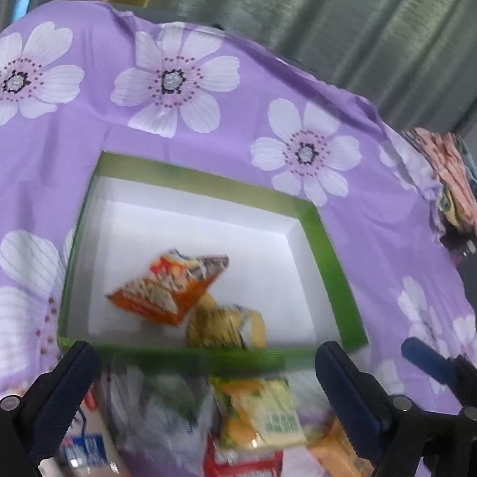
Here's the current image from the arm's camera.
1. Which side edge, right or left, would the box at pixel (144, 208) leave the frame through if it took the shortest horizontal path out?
Left
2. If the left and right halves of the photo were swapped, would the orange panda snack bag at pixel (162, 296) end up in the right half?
Yes
